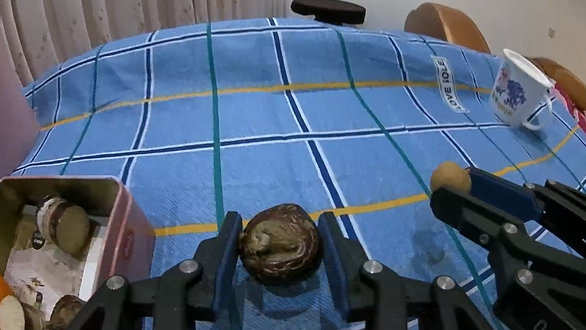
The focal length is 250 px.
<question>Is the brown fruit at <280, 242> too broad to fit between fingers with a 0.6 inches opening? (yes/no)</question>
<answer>Yes.</answer>
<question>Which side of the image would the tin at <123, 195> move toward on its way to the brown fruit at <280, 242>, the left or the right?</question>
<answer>Right.</answer>
